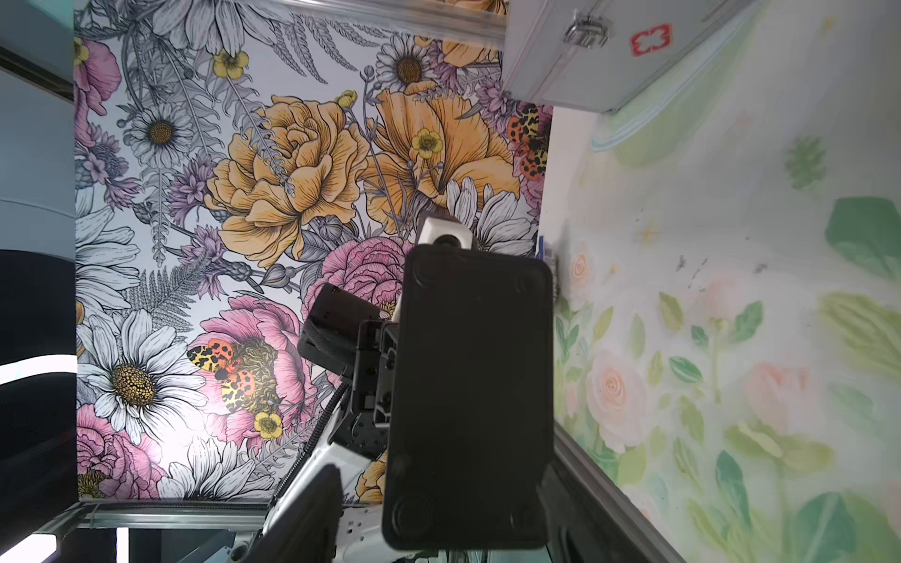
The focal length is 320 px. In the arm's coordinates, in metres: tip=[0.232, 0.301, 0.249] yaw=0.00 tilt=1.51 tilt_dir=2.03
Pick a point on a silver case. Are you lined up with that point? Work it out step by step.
Silver case: pixel (609, 48)
Where the gripper would land if it went straight down: right of the picture
Error right in the picture ≈ 0.014 m (as if seen from straight overhead; perspective puts the point's pixel left of the landing spot)
Error up in the picture ≈ 0.363 m
Picture right, in the arm's axes = (cos(yaw), sin(yaw)) = (cos(0.00), sin(0.00)) = (1.000, 0.000)
Picture up, in the arm's axes = (-sin(yaw), cos(yaw)) = (0.000, 1.000)
Move = error right · picture right + error up · picture up = 0.014 · (1.000, 0.000) + 0.363 · (0.000, 1.000) = (0.014, 0.363) m
Goal = tip + move = (0.232, 0.301) + (0.014, 0.363) = (0.246, 0.664) m
Length of the move = √(0.014² + 0.363²) = 0.363 m
Lined up (within 0.02 m)? 0.363 ≥ 0.02, so no
